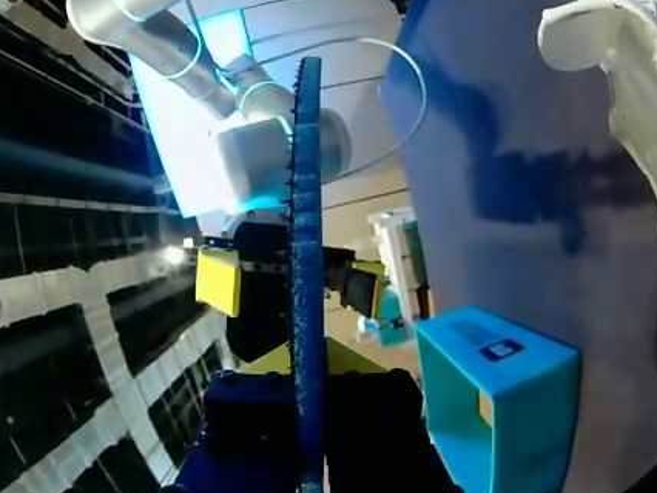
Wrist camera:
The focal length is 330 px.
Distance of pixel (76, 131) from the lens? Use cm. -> 357.4 cm
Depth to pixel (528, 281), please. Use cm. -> 42.4 cm
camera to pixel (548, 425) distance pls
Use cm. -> 30.8 cm
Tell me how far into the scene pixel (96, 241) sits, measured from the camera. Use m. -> 3.931 m
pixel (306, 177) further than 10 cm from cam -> no
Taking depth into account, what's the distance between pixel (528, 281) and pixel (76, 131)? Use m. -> 5.415 m
